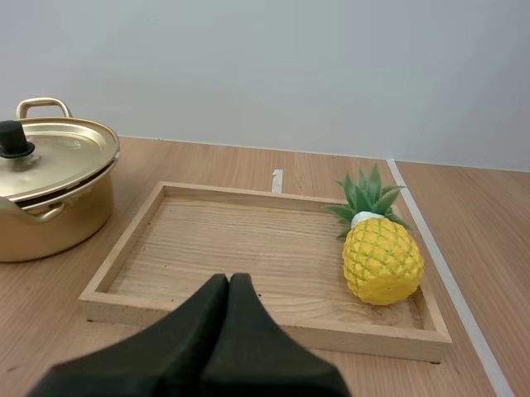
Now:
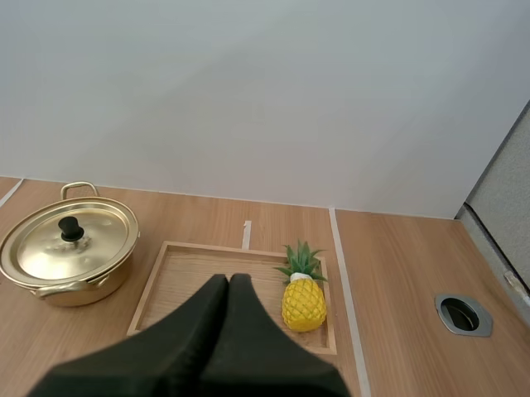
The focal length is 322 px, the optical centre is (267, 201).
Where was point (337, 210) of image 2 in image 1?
[398, 162]
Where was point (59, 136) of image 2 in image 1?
[31, 56]
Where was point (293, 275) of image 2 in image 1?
[357, 215]
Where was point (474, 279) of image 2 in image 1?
out of view
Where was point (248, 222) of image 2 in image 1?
[279, 171]
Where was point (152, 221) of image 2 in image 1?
[148, 167]
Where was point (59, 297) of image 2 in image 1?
out of view
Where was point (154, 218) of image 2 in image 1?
[151, 165]
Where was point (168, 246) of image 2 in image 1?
[165, 188]
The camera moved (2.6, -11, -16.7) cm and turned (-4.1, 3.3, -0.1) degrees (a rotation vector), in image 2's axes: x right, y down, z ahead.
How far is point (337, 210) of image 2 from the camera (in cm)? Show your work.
Same point in image 1: (398, 162)
Lens distortion: small
With the camera's turn undone = (398, 162) rotated by (4.1, -3.3, 0.1) degrees = (378, 140)
Shift in y = 140 - 210 = -70 px
Pixels from centre = 140 - 201 = -61 px
Depth = (focal length * move down - pixels from centre * move ahead) / shift = (322 * (-11) - (-61) * (-16.7)) / (-70) = (-3542 - 1018.7) / (-70) = -4560.7 / (-70) = 65.2 cm
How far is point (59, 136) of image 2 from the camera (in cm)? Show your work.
Same point in image 1: (31, 56)
Lens distortion: small
With the camera's turn undone = (31, 56) rotated by (4.1, -3.3, 0.1) degrees = (-8, 19)
Shift in y = 19 - 136 = -117 px
Pixels from centre = 19 - 201 = -182 px
Depth = (focal length * move down - pixels from centre * move ahead) / shift = (322 * (-11) - (-182) * (-16.7)) / (-117) = (-3542 - 3039.4) / (-117) = -6581.4 / (-117) = 56.3 cm
